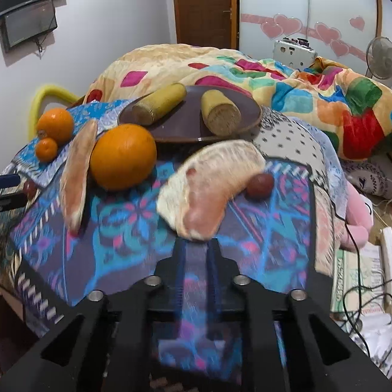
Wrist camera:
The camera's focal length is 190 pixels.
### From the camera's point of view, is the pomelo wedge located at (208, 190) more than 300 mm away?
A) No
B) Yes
A)

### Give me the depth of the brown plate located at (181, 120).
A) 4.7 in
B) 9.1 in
B)

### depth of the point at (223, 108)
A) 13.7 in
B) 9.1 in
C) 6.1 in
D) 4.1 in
C)

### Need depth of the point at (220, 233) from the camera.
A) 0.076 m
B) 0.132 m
B)

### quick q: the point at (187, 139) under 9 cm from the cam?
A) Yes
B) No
B)

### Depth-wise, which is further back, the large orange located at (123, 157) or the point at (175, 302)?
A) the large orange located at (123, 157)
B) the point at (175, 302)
A)

